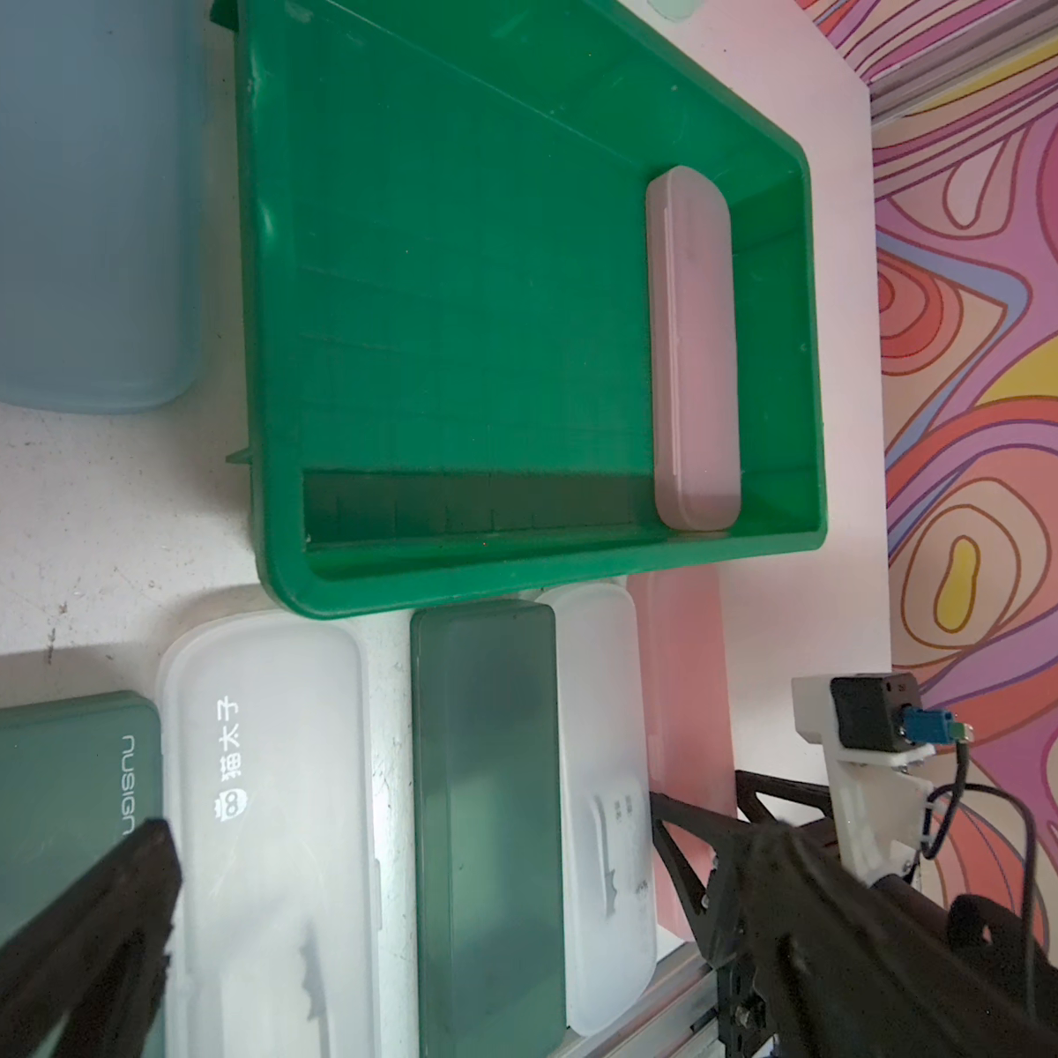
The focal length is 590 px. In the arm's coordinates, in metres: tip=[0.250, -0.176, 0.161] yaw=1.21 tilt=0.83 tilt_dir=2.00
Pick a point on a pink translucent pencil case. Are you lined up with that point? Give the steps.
Pink translucent pencil case: at (689, 240)
Where the gripper would land if it went straight down: (222, 710)
Error right in the image ~ 0.274 m
Error up in the image ~ 0.237 m
Image right, in the arm's axes = (cos(yaw), sin(yaw)) = (cos(1.21), sin(1.21)) = (0.353, 0.936)
Image up, in the arm's axes = (-sin(yaw), cos(yaw)) = (-0.936, 0.353)
Move = error right * image right + error up * image up = 0.274 * (0.353, 0.936) + 0.237 * (-0.936, 0.353) = (-0.125, 0.340) m
New position = tip + move = (0.250, -0.176) + (-0.125, 0.340) = (0.125, 0.164) m
Distance to move = sqrt((-0.125)**2 + 0.340**2) = 0.362 m
Lined up (within 0.02 m)? 0.362 >= 0.02, so no
